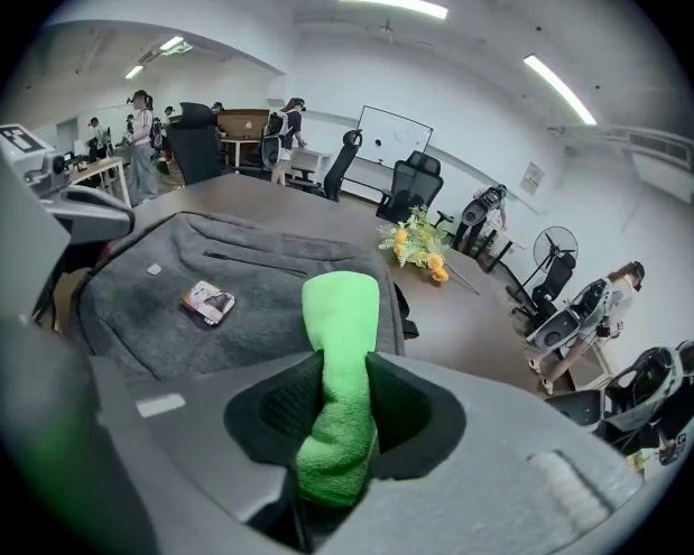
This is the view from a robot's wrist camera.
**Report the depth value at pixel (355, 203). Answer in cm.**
approx. 295.3 centimetres

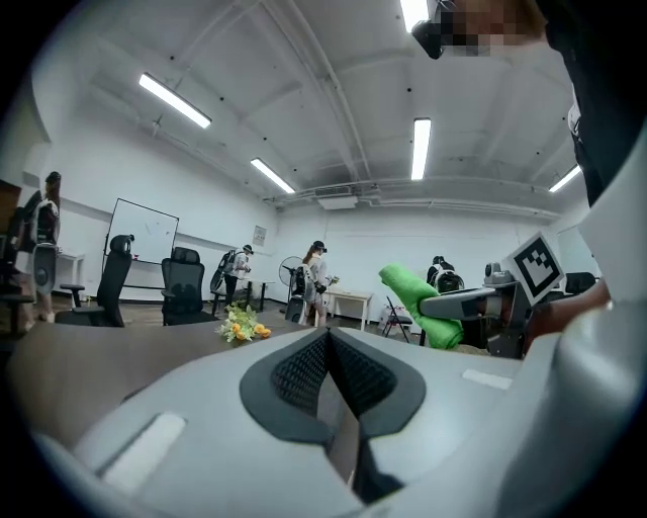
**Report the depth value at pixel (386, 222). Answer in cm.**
approx. 361.5 centimetres

